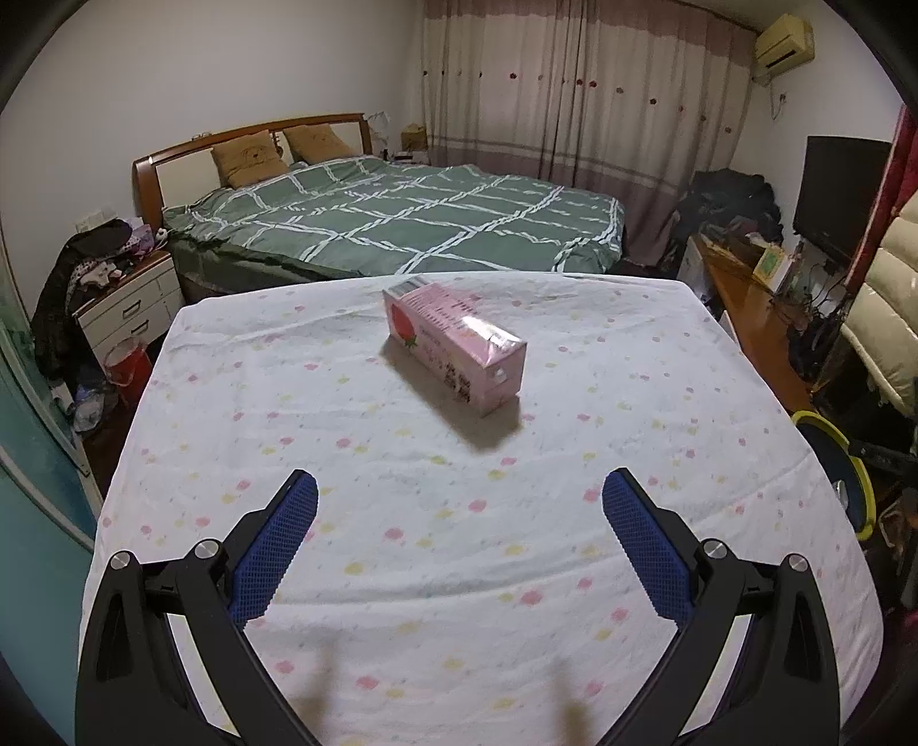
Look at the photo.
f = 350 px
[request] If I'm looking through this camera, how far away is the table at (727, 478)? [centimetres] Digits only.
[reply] 20.2
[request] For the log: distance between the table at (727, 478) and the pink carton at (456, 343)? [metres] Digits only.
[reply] 0.230
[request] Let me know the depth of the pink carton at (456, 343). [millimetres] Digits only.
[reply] 229
